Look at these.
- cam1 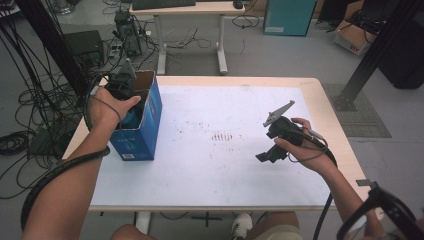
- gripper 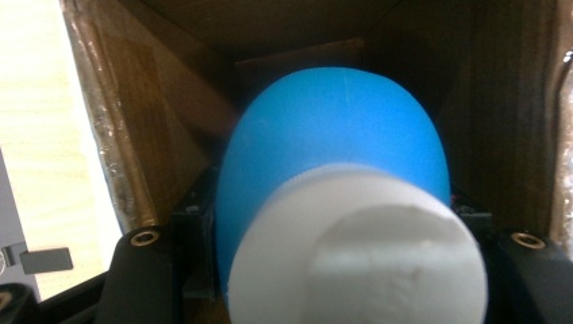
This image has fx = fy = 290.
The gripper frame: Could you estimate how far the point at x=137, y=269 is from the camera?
0.068 m
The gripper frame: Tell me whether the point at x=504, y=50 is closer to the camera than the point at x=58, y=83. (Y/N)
Y
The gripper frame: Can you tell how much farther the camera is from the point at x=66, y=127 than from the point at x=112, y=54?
0.179 m
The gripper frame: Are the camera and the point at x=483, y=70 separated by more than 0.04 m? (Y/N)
Y
